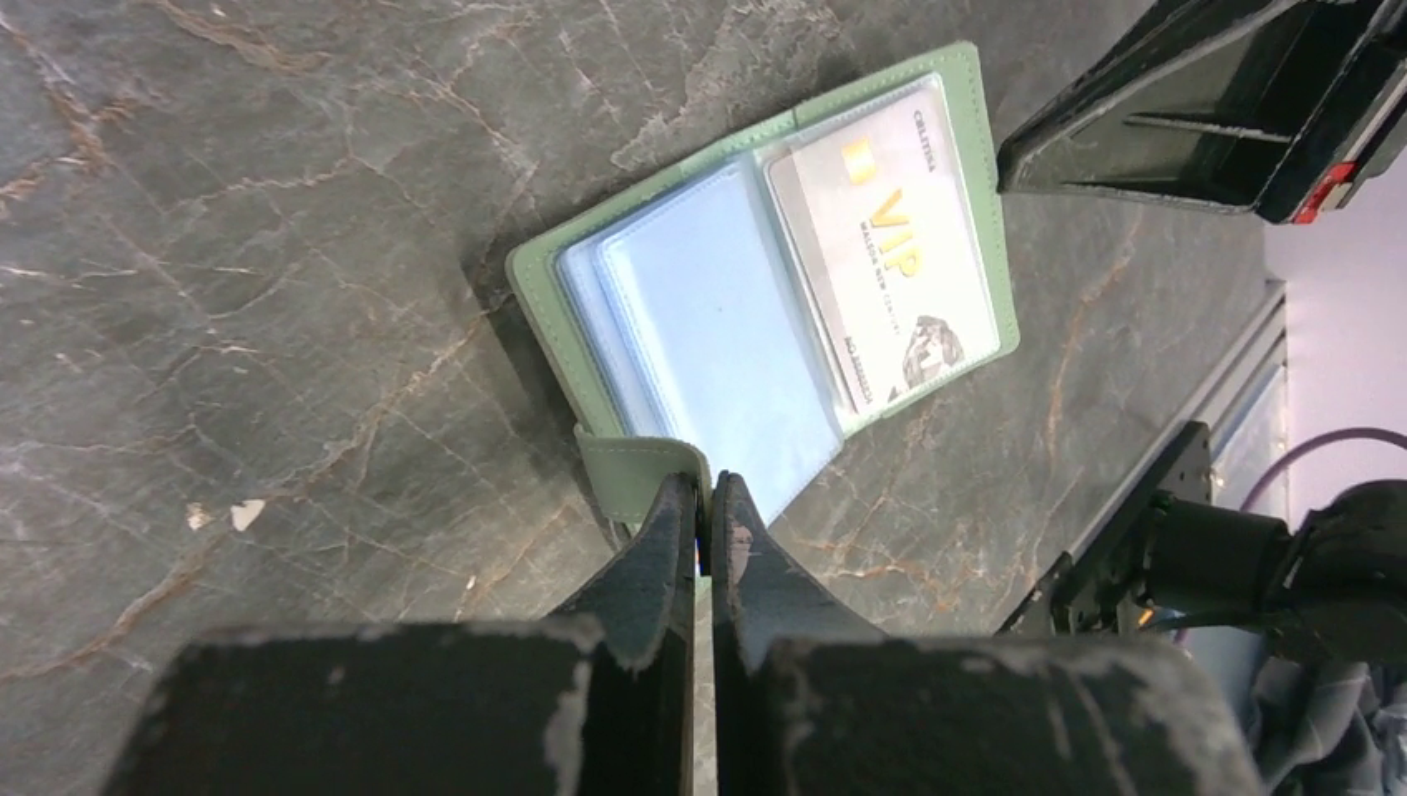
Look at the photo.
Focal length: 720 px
The longest side of the pale VIP card is approximately 3.5 inches.
Between the green wallet and the pale VIP card, the one more in the foreground is the green wallet.
